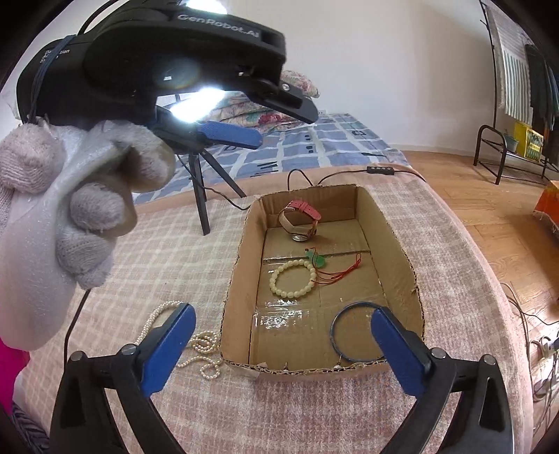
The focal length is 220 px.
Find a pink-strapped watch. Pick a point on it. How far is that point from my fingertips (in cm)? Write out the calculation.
Where the fingertips would meet: pixel (283, 302), depth ~ 12.9 cm
Pink-strapped watch: pixel (301, 234), depth ~ 31.5 cm
Ahead = object depth - fingertip depth = 31.5 - 12.9 = 18.6 cm
Right of the fingertips ~ 2.9 cm
Down from the fingertips ~ -5.0 cm
Straight-line distance = sqrt(ahead**2 + right**2 + down**2) = sqrt(18.6**2 + 2.9**2 + (-5.0)**2) = 19.5 cm
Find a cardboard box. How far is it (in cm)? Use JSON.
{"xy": [266, 330], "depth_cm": 22.1}
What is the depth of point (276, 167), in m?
0.61
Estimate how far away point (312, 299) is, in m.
0.24
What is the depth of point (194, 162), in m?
0.36
